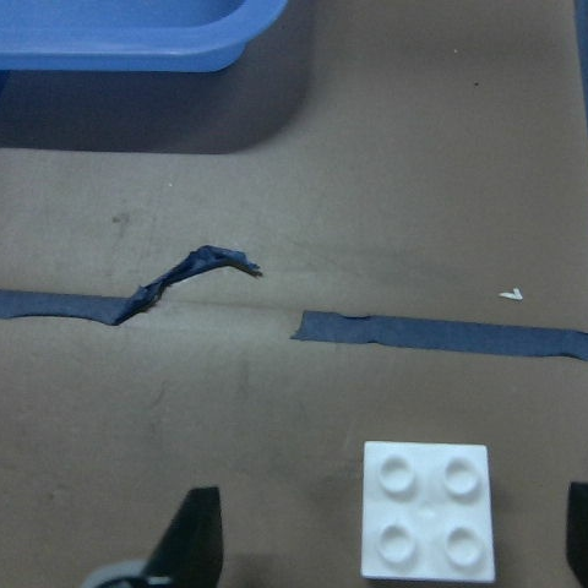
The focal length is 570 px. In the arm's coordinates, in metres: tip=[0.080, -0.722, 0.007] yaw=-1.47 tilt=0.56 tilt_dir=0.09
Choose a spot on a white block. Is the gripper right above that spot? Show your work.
White block: pixel (426, 490)
Where the gripper would land: (392, 503)
Gap right in the image ≈ 0.007 m
Gap up in the image ≈ 0.001 m
Image right, in the arm's axes = (cos(yaw), sin(yaw)) = (cos(-1.47), sin(-1.47)) = (0.101, -0.995)
Image up, in the arm's axes = (-sin(yaw), cos(yaw)) = (0.995, 0.101)
Move = gap right * image right + gap up * image up = 0.007 * (0.101, -0.995) + 0.001 * (0.995, 0.101) = (0.002, -0.007) m
New position = tip + move = (0.080, -0.722) + (0.002, -0.007) = (0.082, -0.729) m
Distance to move = sqrt(0.002^2 + (-0.007)^2) = 0.007 m
Lined up (within 0.02 m)? 0.007 < 0.02, so yes
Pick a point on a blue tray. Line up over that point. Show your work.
Blue tray: pixel (119, 36)
Where the gripper would land: (392, 503)
Gap right in the image ≈ -0.088 m
Gap up in the image ≈ 0.146 m
Image right, in the arm's axes = (cos(yaw), sin(yaw)) = (cos(-1.47), sin(-1.47)) = (0.101, -0.995)
Image up, in the arm's axes = (-sin(yaw), cos(yaw)) = (0.995, 0.101)
Move = gap right * image right + gap up * image up = -0.088 * (0.101, -0.995) + 0.146 * (0.995, 0.101) = (0.136, 0.102) m
New position = tip + move = (0.080, -0.722) + (0.136, 0.102) = (0.216, -0.620) m
Distance to move = sqrt(0.136^2 + 0.102^2) = 0.170 m
Already lined up (within 0.02 m)? 0.170 >= 0.02, so no
